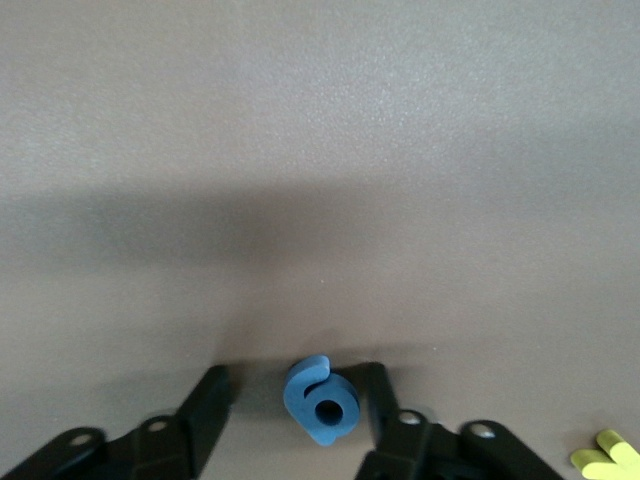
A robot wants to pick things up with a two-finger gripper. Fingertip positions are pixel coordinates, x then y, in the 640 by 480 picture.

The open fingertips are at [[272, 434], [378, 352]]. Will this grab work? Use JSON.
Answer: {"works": true}

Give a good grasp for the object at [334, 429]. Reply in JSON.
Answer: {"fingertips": [[277, 426], [366, 357]]}

